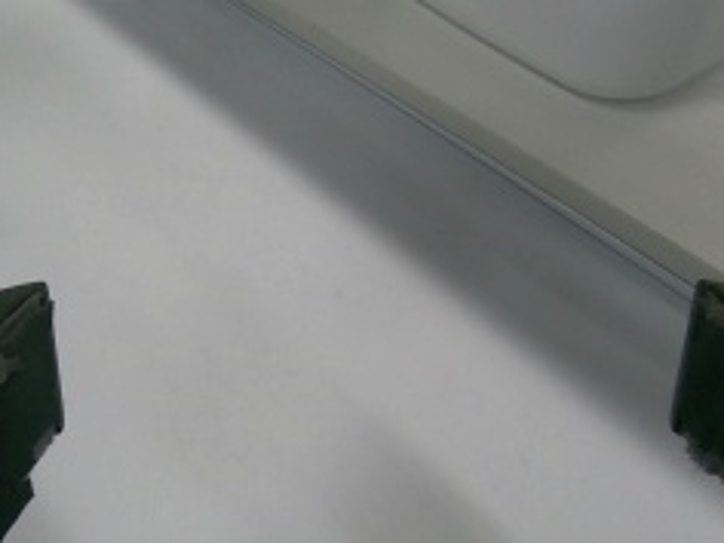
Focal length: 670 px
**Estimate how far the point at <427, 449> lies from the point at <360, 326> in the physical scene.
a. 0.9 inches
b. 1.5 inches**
b.

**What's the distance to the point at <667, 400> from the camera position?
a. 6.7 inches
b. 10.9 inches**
a.

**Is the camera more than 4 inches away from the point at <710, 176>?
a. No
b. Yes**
b.

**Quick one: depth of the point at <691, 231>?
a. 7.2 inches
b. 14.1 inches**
a.

